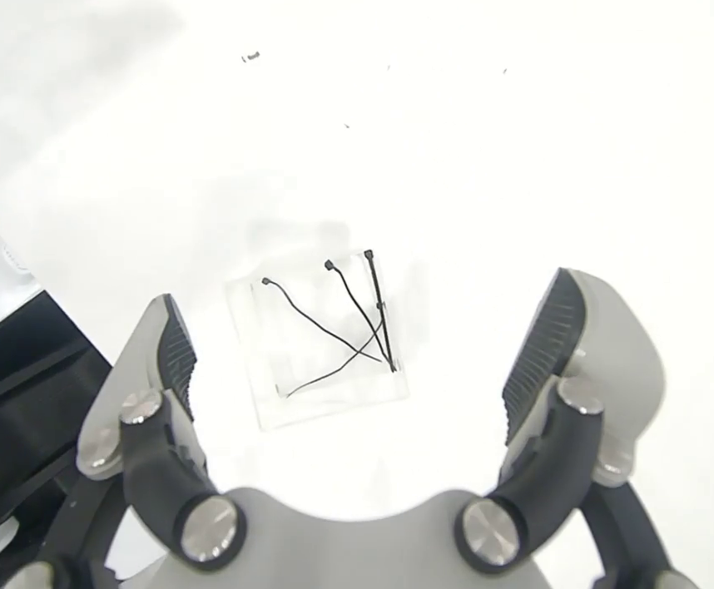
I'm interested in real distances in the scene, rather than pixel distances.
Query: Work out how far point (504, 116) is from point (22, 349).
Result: About 75.9 cm
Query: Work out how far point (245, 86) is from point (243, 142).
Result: About 3.7 cm
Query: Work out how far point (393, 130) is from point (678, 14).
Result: About 20.3 cm
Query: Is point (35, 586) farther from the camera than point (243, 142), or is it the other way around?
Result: Point (243, 142)
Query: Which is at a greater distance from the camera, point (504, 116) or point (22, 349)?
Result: Point (22, 349)
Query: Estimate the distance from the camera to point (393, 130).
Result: About 24.6 cm
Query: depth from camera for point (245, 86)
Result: About 24.1 cm
